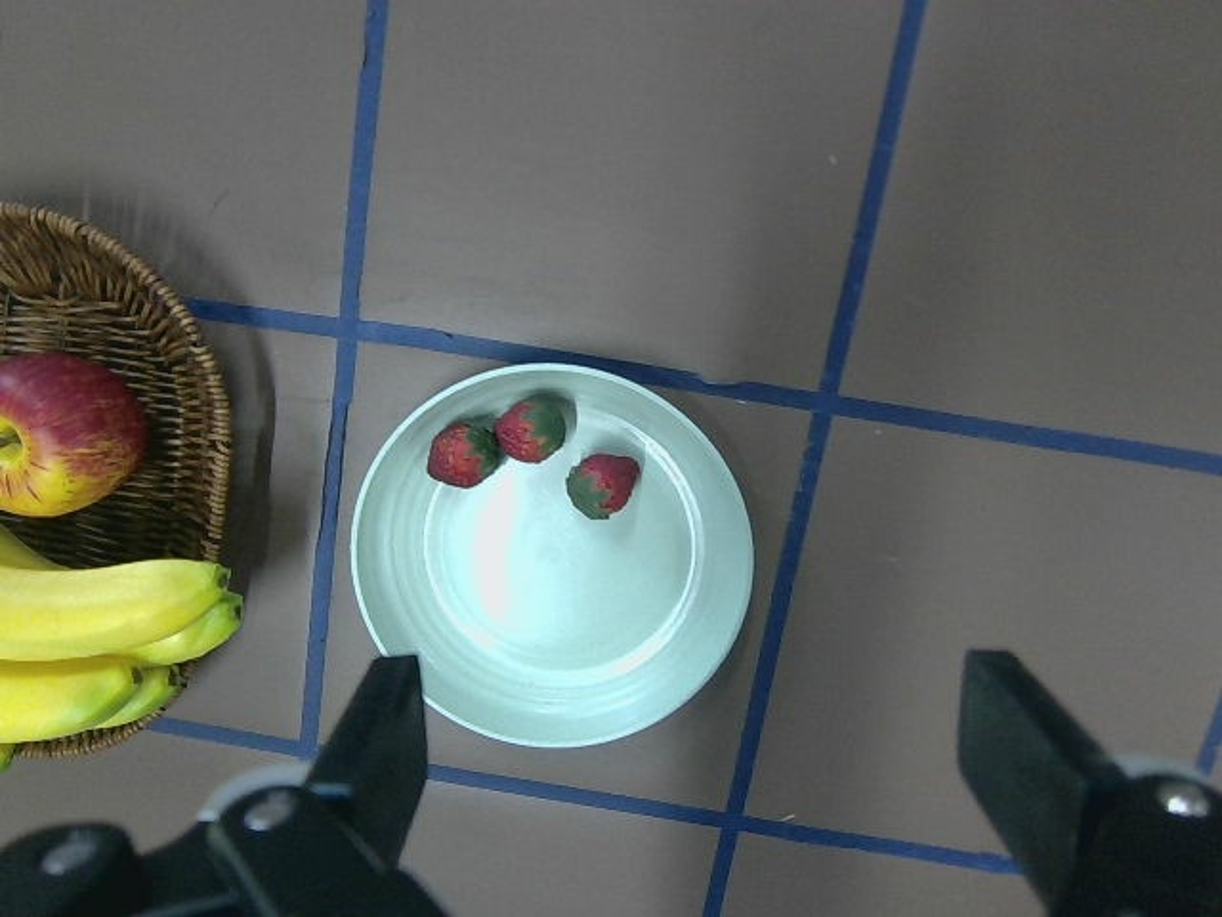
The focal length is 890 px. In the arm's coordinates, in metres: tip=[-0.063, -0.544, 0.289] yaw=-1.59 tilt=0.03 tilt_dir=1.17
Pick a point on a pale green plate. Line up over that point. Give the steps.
Pale green plate: at (562, 629)
Going straight down, the gripper lands at: (681, 428)
Error right in the picture ≈ -0.062 m
Error up in the picture ≈ -0.108 m
Picture right, in the arm's axes = (cos(yaw), sin(yaw)) = (cos(-1.59), sin(-1.59)) = (-0.019, -1.000)
Picture up, in the arm's axes = (-sin(yaw), cos(yaw)) = (1.000, -0.019)
Move = error right * picture right + error up * picture up = -0.062 * (-0.019, -1.000) + (-0.108) * (1.000, -0.019) = (-0.107, 0.064) m
Goal = tip + move = (-0.063, -0.544) + (-0.107, 0.064) = (-0.170, -0.480) m
Length of the move = sqrt((-0.107)^2 + 0.064^2) = 0.125 m
Already lined up (within 0.02 m)? 0.125 >= 0.02, so no
